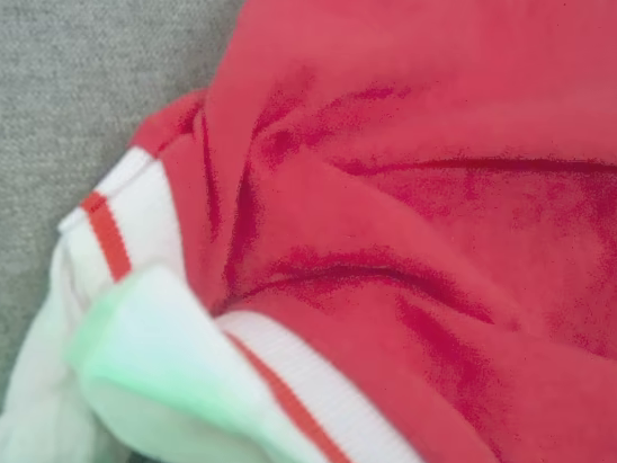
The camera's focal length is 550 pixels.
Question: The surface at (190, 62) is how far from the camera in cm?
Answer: The depth is 11.4 cm.

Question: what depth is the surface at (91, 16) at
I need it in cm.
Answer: Around 10.7 cm.

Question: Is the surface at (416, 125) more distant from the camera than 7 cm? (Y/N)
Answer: Y

